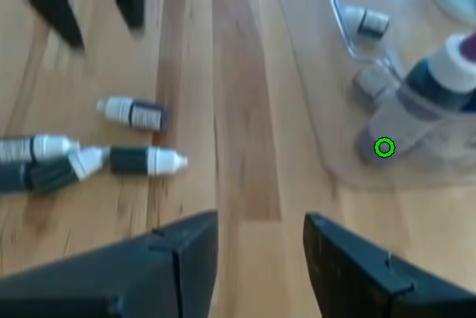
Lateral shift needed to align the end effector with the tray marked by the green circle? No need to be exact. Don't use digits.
Ninety-seven millimetres to the right
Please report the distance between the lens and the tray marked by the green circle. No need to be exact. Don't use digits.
Two hundred forty-one millimetres
